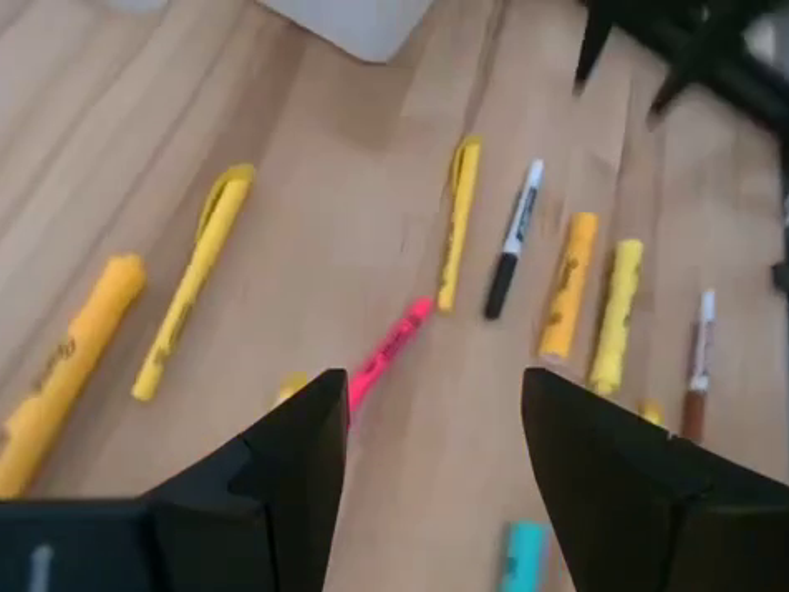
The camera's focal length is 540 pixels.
<question>Locate the thin yellow marker located at 226,198 first; is the pink marker located at 403,332 on its left or right side in the image?</question>
<answer>right</answer>
<question>Which way does the pink marker located at 403,332 have to go in the picture to reach the thin yellow marker located at 226,198? Up or down?</question>
<answer>up</answer>
<question>Would the fingertips move past the pink marker located at 403,332 with the gripper advancing 0.09m?</question>
<answer>No</answer>
